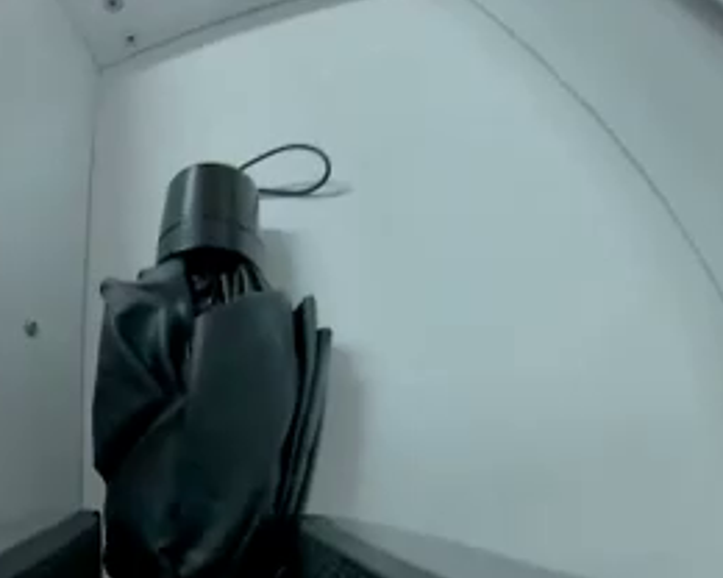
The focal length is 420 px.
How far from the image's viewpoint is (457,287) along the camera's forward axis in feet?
0.590

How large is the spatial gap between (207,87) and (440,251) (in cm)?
17.9

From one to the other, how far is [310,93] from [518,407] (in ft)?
0.637

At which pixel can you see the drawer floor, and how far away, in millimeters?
[538,254], 188 millimeters

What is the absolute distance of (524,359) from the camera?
6.53 inches

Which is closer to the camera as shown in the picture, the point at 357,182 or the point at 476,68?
the point at 357,182

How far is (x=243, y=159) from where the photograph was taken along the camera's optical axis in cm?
21.2

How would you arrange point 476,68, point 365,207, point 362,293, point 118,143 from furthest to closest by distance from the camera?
point 476,68
point 118,143
point 365,207
point 362,293

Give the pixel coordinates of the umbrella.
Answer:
(207, 407)

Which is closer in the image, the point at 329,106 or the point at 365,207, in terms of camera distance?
the point at 365,207

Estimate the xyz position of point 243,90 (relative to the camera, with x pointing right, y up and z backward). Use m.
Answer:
(-0.066, 0.124, -0.239)

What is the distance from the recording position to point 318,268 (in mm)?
183

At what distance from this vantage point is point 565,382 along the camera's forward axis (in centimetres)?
16.2

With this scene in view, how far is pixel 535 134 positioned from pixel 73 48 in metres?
0.295

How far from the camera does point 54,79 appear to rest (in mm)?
187

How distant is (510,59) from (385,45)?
77mm

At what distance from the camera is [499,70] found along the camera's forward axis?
0.246m

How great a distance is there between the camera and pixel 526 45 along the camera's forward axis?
10.15 inches

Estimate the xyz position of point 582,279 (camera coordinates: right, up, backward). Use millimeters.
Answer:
(94, 5, -183)
